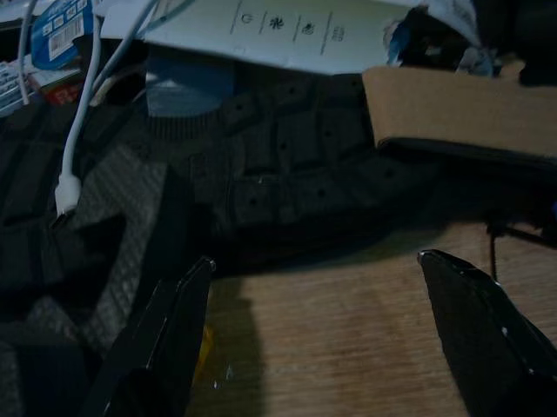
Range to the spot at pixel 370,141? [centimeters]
15.1 cm
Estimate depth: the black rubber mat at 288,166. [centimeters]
14.8 cm
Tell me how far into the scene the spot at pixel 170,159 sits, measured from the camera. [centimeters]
15.7 cm
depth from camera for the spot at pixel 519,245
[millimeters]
155 mm
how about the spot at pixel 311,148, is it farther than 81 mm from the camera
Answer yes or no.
Yes
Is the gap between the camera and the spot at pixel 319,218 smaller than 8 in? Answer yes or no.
Yes
